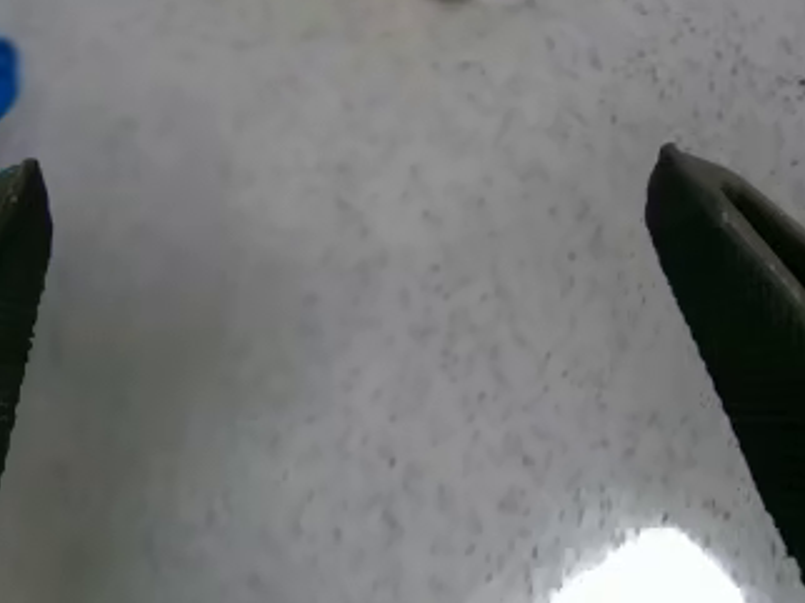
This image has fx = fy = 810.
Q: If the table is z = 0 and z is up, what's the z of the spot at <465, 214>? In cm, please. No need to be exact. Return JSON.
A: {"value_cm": 0}
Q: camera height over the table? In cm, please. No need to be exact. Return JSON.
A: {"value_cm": 38}
